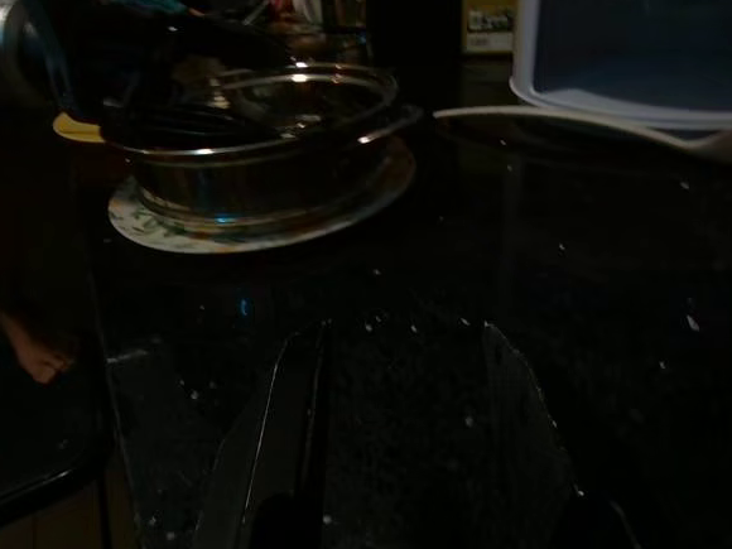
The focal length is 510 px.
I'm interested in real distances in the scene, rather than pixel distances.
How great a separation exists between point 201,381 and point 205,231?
130 millimetres

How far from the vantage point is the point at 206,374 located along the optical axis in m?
0.145

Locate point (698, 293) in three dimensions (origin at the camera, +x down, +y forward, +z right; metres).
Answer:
(0.008, 0.210, 0.137)

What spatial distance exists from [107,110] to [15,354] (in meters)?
0.875

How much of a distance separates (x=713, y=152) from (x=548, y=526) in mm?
325

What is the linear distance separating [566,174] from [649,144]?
8.3cm

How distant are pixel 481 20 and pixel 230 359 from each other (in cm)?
56.9

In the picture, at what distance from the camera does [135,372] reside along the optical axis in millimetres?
192

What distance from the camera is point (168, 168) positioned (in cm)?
24.3

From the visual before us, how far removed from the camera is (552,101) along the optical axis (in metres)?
0.394

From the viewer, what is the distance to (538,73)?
0.399m

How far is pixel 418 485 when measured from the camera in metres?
0.128

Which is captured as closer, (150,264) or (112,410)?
(112,410)

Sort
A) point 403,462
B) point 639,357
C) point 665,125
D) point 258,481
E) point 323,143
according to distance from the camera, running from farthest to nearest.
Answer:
point 665,125 → point 323,143 → point 639,357 → point 403,462 → point 258,481

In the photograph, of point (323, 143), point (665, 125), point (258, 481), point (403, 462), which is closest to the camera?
point (258, 481)

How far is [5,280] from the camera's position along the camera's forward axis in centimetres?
84.9

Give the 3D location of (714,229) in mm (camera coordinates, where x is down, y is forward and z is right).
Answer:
(-23, 253, 175)

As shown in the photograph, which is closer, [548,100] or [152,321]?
[152,321]

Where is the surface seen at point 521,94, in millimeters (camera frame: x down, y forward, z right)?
(-150, 416, 129)

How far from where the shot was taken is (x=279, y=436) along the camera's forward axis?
0.069 m

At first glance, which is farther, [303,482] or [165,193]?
[165,193]

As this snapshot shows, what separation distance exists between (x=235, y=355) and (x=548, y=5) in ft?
1.180

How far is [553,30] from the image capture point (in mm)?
383
